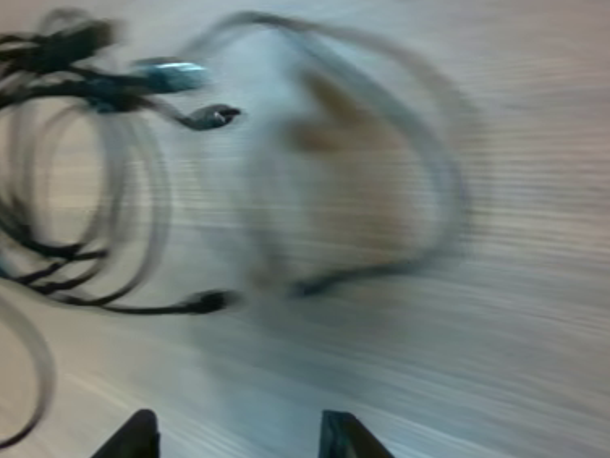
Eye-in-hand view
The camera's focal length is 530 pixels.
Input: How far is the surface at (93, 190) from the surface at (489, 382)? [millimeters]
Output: I get 310 mm.
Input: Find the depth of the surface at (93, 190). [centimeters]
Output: Maybe 39.3 cm.
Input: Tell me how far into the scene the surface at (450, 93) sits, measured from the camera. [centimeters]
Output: Roughly 22.4 cm.
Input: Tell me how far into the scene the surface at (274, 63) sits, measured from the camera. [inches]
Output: Approximately 11.0 in.
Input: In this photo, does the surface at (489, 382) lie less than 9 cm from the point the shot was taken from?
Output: no
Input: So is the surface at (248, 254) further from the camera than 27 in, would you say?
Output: no
